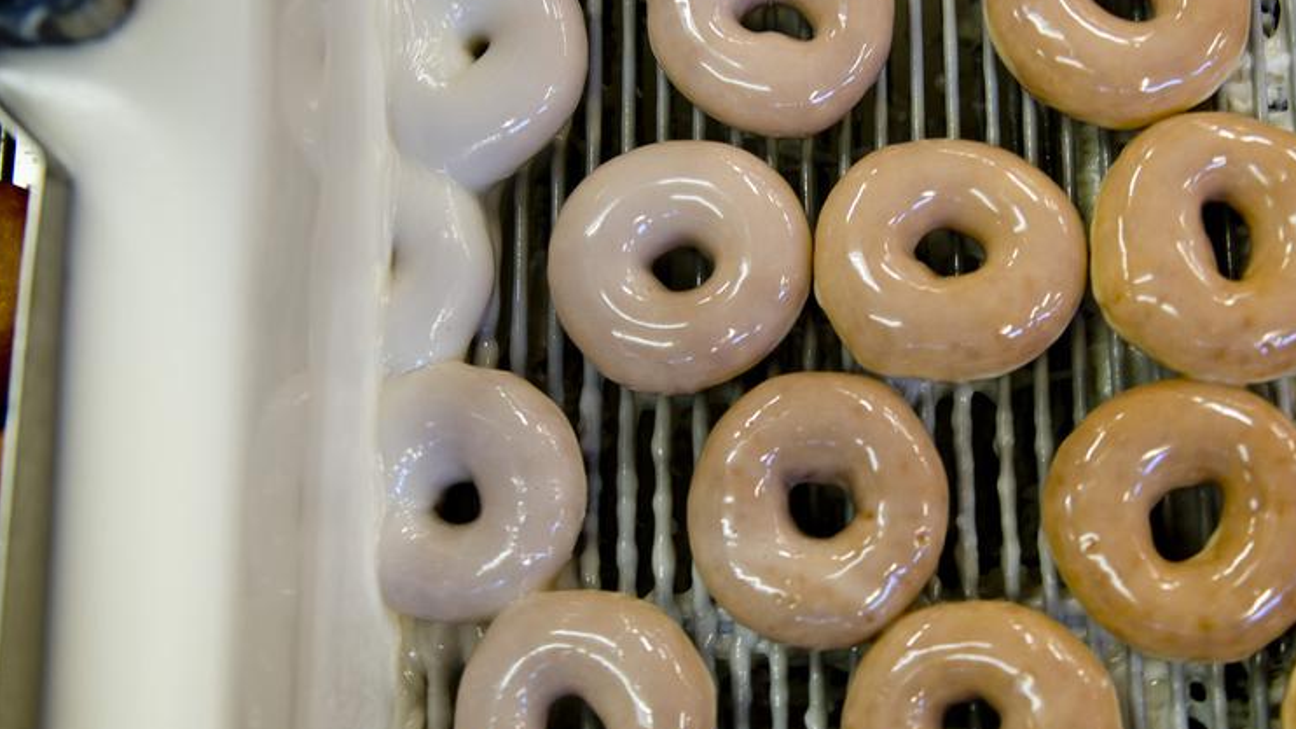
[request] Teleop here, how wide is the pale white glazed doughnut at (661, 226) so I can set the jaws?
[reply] Approx. 8.5 centimeters
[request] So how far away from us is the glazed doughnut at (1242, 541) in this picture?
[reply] Approx. 63.6 centimeters
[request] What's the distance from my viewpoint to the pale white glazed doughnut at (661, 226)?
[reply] Approx. 66.0 centimeters
